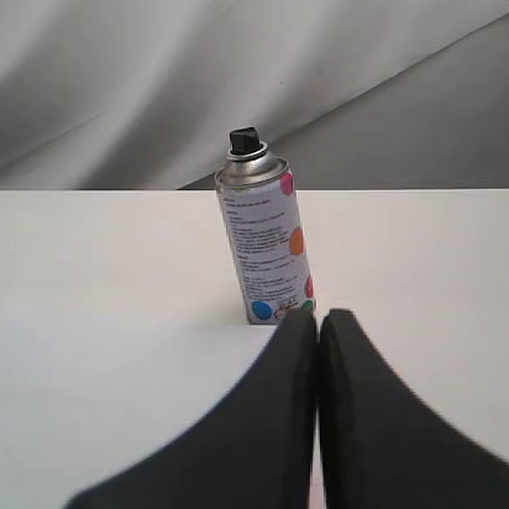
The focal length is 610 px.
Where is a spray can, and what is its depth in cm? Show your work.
Pixel: (263, 246)
Edges: (226, 232), (299, 219)
Size in the image = √((299 - 226)² + (232 - 219)²) = 74 px
Real size ≈ 5.8 cm
Depth = focal length × real size / size in the image = 610 × 5.8 / 74 = 47.8 cm
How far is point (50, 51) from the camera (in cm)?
107.0
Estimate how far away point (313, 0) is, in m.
0.892
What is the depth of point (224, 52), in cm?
97.5
